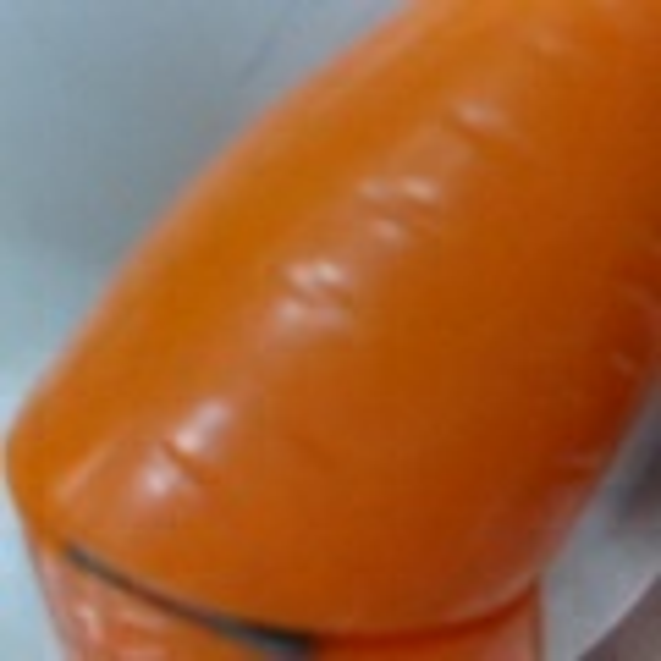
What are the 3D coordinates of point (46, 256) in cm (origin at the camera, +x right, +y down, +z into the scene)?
(-2.8, -0.9, 7.7)

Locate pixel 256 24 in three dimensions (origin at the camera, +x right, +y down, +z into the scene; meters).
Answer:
(-0.008, -0.026, 0.067)

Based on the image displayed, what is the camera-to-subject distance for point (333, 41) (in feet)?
0.215

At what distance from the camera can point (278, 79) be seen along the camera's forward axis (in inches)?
2.66

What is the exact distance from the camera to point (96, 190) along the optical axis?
7.4cm

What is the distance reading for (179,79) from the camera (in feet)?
0.228

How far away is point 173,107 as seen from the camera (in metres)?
0.070

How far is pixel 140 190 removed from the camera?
0.073 m

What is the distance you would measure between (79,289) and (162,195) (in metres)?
0.013

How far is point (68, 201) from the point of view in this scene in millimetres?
74

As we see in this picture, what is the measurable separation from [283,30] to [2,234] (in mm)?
32

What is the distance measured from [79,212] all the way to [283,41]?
2.4 centimetres

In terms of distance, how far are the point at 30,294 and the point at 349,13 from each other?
0.127ft

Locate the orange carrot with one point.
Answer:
(360, 344)

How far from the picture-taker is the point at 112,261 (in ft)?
0.247
